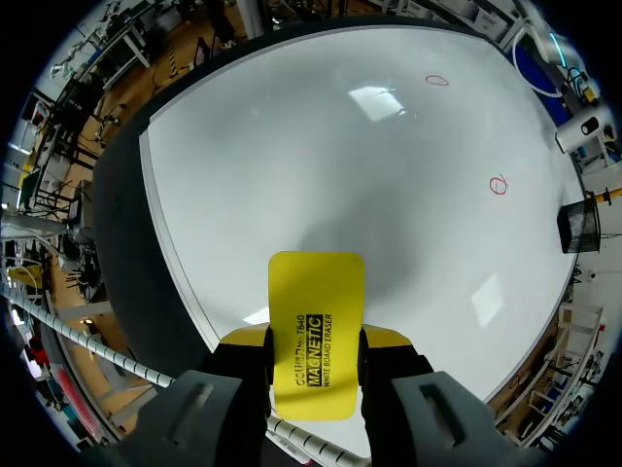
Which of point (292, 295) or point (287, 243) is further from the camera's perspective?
point (287, 243)

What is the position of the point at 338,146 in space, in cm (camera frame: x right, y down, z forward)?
(2.0, -8.1, 16.8)

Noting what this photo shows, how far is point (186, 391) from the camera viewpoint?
0.132ft

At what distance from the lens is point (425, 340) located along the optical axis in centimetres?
15.1

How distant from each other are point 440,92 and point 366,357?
0.950 ft

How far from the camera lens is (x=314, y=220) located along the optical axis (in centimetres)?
16.2

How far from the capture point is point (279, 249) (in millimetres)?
161

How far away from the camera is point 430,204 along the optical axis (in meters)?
0.162

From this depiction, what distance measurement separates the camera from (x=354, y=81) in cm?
17.6

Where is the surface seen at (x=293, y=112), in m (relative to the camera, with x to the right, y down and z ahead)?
(-0.023, -0.122, 0.172)

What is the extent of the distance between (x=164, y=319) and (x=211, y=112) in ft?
0.749

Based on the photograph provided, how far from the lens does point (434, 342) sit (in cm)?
15.1

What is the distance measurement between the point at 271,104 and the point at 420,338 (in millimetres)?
266

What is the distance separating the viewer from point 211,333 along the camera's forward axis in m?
0.155

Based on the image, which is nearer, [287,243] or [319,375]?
[319,375]

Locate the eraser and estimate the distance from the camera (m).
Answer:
(313, 326), 0.088 m

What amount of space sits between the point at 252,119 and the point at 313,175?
9.1cm

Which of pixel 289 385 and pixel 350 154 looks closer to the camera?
pixel 289 385
